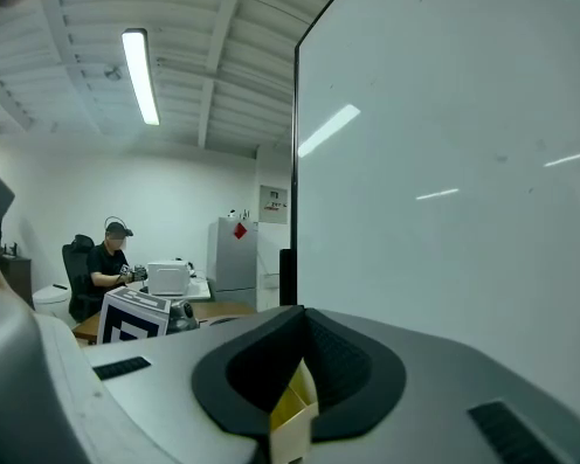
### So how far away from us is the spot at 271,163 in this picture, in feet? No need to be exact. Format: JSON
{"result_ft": 10}

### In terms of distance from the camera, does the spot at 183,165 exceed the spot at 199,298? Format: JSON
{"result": true}

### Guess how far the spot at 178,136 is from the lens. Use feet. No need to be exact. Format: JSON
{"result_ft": 8}

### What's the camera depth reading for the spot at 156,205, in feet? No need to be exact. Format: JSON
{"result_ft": 8}

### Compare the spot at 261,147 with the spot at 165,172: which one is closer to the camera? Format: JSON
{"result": "spot at 165,172"}

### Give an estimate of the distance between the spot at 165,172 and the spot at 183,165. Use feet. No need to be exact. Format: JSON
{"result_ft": 1}

